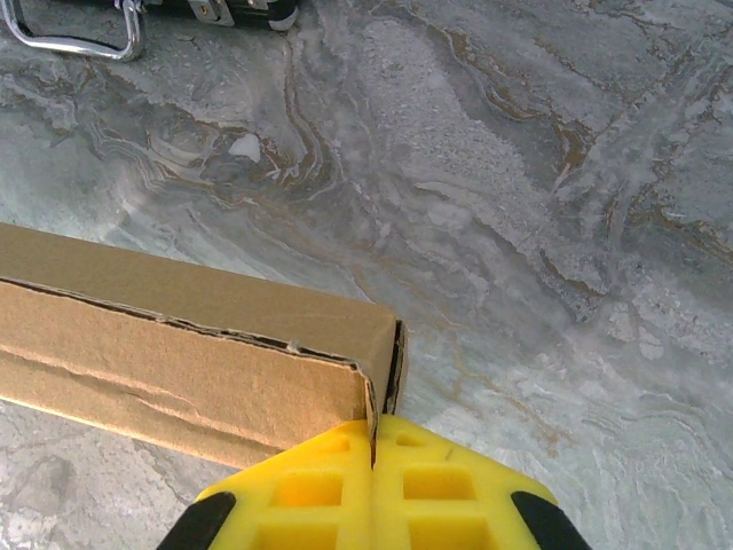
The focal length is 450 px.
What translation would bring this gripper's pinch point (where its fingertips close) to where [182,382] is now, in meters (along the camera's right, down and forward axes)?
(-0.042, -0.012, 0.006)

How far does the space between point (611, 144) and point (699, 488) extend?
0.608ft

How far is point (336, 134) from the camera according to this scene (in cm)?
27.9

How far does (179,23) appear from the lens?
1.032 feet

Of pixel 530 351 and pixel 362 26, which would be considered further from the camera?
pixel 362 26

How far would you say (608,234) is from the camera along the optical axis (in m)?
0.247

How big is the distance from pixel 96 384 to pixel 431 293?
6.80 inches

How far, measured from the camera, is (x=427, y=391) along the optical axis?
0.761ft

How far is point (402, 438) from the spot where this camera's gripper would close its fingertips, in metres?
0.013

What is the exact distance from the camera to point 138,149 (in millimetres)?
289

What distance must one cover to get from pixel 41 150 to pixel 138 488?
0.227m

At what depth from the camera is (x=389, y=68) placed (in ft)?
0.948

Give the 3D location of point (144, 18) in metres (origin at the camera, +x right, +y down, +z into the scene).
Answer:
(-0.161, -0.185, 0.319)

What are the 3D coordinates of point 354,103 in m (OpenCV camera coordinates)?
(-0.009, -0.109, 0.284)

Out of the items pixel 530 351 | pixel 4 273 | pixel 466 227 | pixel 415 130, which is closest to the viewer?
pixel 4 273

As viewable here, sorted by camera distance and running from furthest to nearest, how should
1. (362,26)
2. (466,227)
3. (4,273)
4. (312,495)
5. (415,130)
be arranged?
(362,26)
(415,130)
(466,227)
(4,273)
(312,495)

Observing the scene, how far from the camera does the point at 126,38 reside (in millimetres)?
315

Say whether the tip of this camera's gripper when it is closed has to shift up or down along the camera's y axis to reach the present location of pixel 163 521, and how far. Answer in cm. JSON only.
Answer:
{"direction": "down", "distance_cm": 9.0}

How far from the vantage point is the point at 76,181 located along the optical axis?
286mm

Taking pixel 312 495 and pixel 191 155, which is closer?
pixel 312 495

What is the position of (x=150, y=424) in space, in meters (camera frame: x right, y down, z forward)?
(-0.052, 0.036, 0.107)

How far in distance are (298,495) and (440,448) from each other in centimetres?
2.5

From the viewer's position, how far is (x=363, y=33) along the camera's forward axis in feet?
0.980

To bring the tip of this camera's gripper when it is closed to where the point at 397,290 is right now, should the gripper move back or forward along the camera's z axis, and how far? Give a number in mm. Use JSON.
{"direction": "forward", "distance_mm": 155}

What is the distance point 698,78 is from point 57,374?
34.9 centimetres

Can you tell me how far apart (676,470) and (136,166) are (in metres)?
0.346

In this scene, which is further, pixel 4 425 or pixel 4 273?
pixel 4 425
